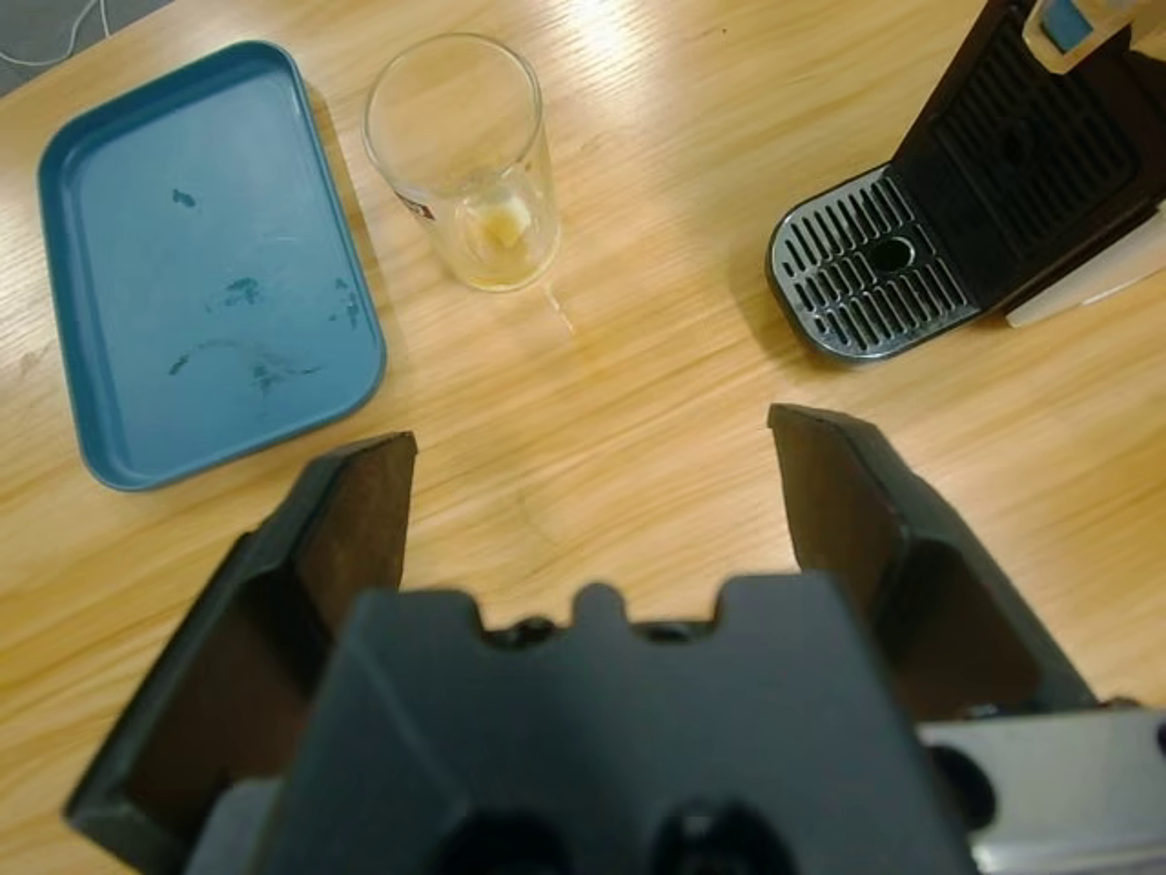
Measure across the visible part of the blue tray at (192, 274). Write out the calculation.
Real span ≈ 16.8 cm
Edge pixels: (55, 311), (345, 218)
Span in the image = √((345 - 55)² + (311 - 218)²) = 305 px
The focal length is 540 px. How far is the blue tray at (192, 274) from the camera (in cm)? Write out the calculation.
Depth = focal length · real span / span in the image = 540 · 16.8 / 305 = 29.7 cm
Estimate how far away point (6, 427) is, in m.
0.293
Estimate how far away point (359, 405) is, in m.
0.274
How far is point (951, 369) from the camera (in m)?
0.261
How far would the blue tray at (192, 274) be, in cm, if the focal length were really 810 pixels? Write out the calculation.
Depth = focal length · real span / span in the image = 810 · 16.8 / 305 = 44.6 cm
